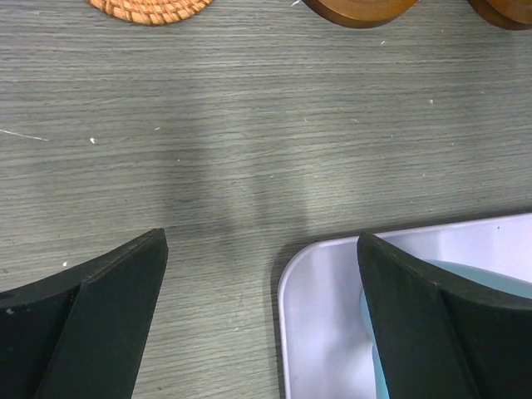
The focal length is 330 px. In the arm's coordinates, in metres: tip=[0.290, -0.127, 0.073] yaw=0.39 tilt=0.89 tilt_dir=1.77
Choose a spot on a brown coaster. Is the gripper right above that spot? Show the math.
Brown coaster: at (141, 12)
Where the gripper would land: (241, 226)
Offset right in the picture ≈ -0.059 m
Offset up in the picture ≈ 0.122 m
Picture right, in the arm's axes = (cos(yaw), sin(yaw)) = (cos(0.39), sin(0.39)) = (0.925, 0.380)
Picture up, in the arm's axes = (-sin(yaw), cos(yaw)) = (-0.380, 0.925)
Move = offset right · picture right + offset up · picture up = -0.059 · (0.925, 0.380) + 0.122 · (-0.380, 0.925) = (-0.101, 0.090) m
Goal = tip + move = (0.290, -0.127) + (-0.101, 0.090) = (0.189, -0.037) m
Distance to move = √((-0.101)² + 0.090²) = 0.135 m
Lined up (within 0.02 m)? 0.135 ≥ 0.02, so no
